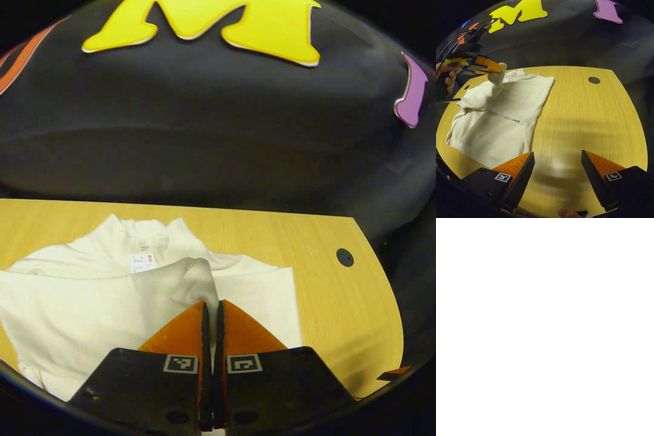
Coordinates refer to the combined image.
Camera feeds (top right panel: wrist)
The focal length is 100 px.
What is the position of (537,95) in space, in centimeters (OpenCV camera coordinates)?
(-2.9, -5.5, 34.5)

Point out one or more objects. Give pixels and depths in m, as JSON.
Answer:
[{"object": "wooden table", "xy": [582, 121], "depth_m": 0.259}, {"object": "cream sweatshirt", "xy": [497, 118], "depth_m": 0.304}]

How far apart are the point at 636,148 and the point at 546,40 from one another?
643 millimetres

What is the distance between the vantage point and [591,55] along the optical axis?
1.367 ft

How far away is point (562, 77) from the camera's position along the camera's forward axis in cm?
42.4

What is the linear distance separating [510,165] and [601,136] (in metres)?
0.227

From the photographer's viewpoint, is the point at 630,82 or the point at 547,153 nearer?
the point at 547,153

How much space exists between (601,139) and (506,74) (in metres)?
0.586

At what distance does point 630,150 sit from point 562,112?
0.248 meters

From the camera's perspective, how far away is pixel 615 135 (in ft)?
0.681

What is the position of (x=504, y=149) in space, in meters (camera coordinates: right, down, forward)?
(-0.115, 0.124, 0.230)

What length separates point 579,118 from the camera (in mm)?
266

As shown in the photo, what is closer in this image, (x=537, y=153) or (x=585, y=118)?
(x=537, y=153)

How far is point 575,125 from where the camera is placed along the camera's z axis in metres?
0.255

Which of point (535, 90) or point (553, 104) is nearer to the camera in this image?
point (553, 104)

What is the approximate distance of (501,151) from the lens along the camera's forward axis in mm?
229

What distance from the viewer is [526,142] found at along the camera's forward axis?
0.231 metres

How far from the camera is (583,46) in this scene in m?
0.380
